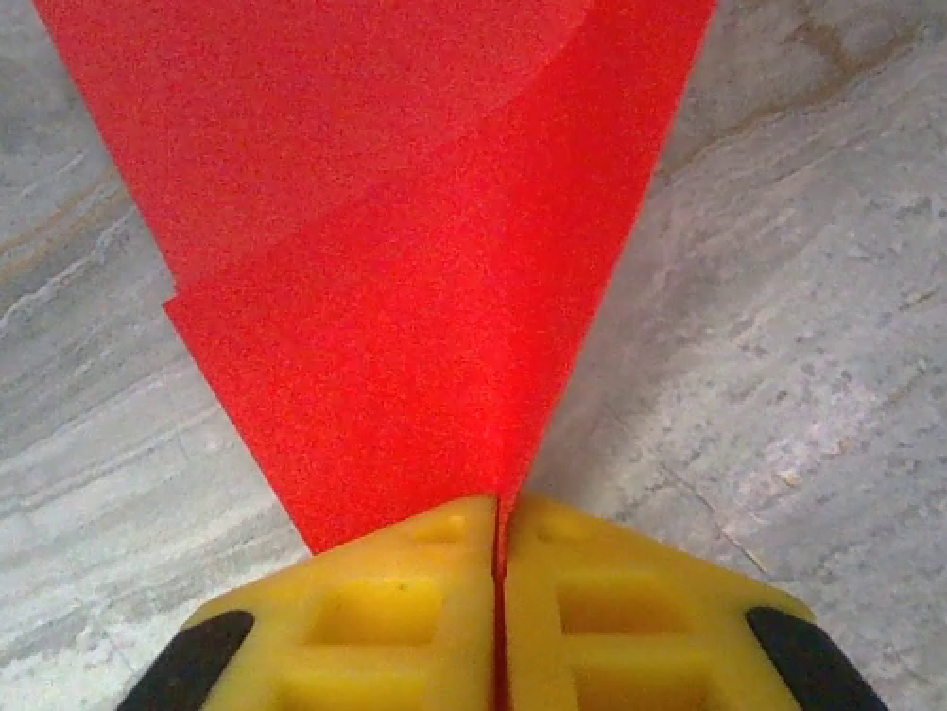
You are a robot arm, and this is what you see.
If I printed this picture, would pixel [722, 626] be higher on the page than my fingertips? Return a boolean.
False.
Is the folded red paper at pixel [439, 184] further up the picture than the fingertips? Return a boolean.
True.
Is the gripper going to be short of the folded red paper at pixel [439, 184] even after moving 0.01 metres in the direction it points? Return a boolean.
True
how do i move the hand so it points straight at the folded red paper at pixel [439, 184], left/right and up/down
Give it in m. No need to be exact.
Left: 0.01 metres, up: 0.04 metres.
